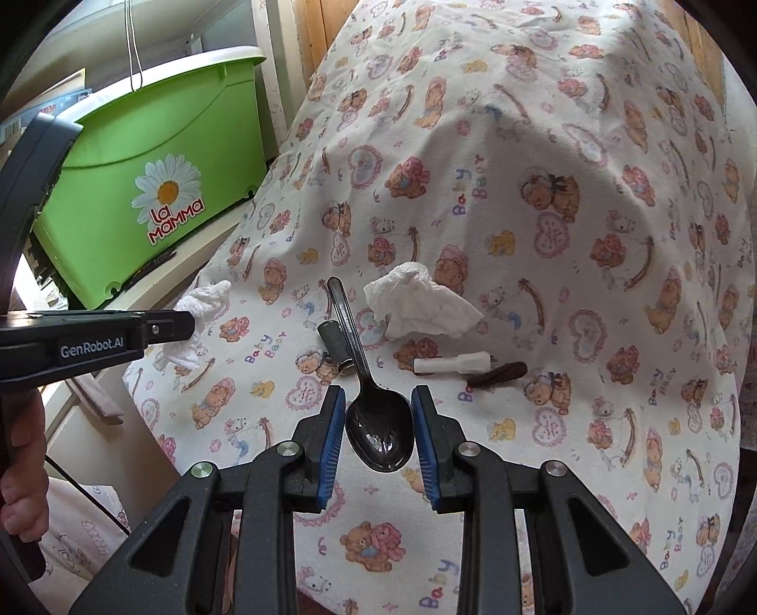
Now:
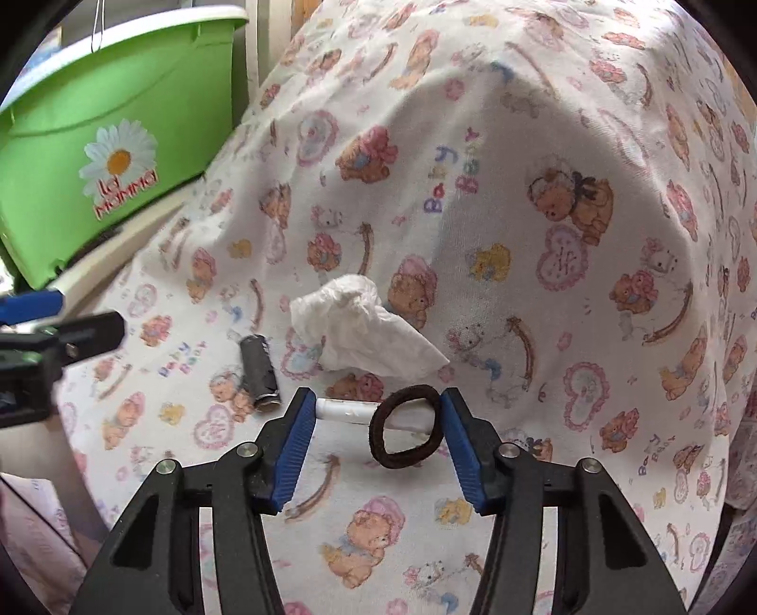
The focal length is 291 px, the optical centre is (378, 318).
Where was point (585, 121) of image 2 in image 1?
[552, 138]
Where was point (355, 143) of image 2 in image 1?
[398, 170]
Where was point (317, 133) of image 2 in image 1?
[365, 163]
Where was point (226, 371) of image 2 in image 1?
[308, 351]
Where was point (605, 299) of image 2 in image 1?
[588, 260]
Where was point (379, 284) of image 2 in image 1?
[428, 267]
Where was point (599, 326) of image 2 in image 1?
[587, 280]
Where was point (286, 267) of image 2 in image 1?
[350, 267]
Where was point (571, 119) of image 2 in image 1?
[542, 139]
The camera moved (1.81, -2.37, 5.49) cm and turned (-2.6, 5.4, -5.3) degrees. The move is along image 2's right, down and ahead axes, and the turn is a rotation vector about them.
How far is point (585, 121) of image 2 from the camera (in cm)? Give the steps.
Match in image 1: (552, 138)
Lens distortion: too large to triangulate
Depth ~ 7.2 cm
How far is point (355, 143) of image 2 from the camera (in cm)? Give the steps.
Match in image 1: (398, 170)
Lens distortion: too large to triangulate
Depth ~ 12.7 cm
